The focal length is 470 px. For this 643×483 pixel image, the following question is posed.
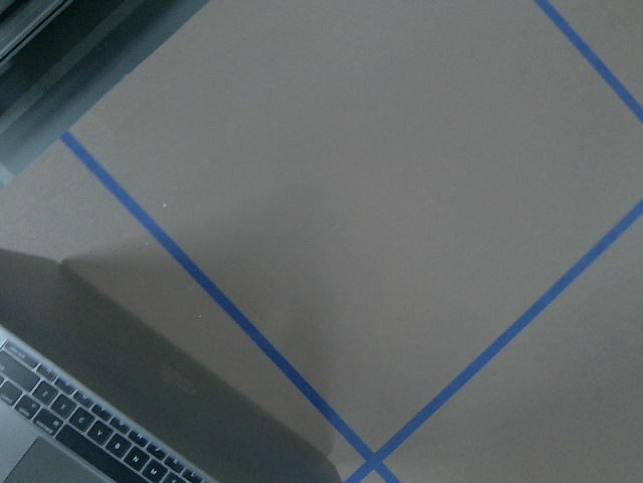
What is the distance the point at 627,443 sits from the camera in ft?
1.439

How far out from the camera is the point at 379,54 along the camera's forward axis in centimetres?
42.3

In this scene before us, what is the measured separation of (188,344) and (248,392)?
0.070 meters

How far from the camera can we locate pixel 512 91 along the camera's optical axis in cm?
42.8

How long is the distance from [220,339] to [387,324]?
153 mm

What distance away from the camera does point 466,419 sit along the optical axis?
43.3cm

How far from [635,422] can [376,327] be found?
10.38 inches

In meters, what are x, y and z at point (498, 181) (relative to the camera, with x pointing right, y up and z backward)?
(0.163, 0.057, -0.429)

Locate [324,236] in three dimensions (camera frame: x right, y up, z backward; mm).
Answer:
(2, 6, -426)

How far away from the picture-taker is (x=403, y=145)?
0.426m

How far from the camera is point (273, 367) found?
426 mm

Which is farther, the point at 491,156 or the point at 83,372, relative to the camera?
the point at 491,156

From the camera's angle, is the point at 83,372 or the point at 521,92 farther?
the point at 521,92

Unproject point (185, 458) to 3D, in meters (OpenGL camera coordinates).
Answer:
(-0.071, -0.113, -0.245)

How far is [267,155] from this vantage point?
422 millimetres

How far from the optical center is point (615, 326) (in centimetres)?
43.6

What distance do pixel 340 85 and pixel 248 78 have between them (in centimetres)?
8.3

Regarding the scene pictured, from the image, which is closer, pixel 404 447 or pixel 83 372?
pixel 83 372

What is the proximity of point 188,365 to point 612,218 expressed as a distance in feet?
1.354

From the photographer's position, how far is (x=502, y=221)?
16.94 inches

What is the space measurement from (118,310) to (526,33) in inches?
17.69
